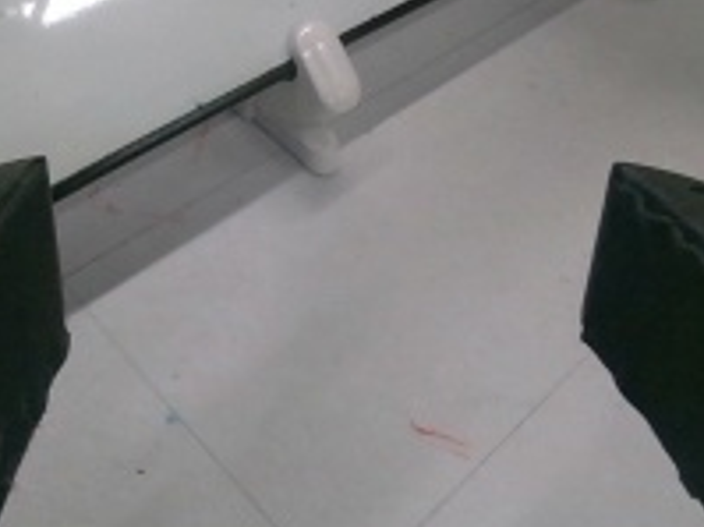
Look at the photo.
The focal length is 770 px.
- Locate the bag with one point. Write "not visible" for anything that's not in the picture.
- not visible
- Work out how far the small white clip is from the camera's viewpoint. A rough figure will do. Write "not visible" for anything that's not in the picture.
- 7 in
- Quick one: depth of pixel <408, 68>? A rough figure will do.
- 9 in
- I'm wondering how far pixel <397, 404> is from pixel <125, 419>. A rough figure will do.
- 2 in
